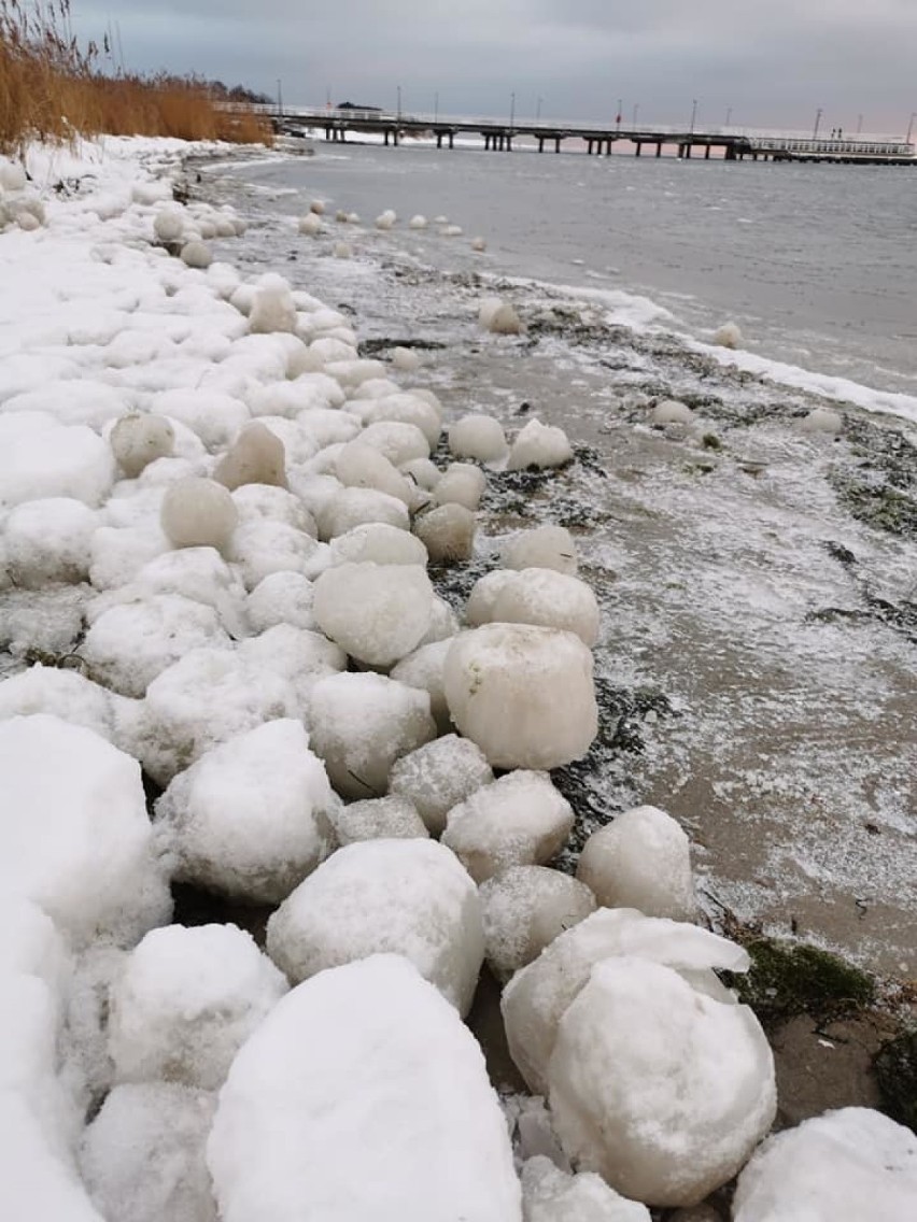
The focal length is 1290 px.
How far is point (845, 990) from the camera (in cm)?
175.8
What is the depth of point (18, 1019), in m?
1.37
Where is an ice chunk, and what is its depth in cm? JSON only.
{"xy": [659, 1083], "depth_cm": 139.1}
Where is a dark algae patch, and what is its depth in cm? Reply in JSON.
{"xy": [800, 982], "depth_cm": 176.1}
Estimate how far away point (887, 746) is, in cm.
228.6
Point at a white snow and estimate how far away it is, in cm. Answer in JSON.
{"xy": [384, 914], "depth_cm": 155.3}
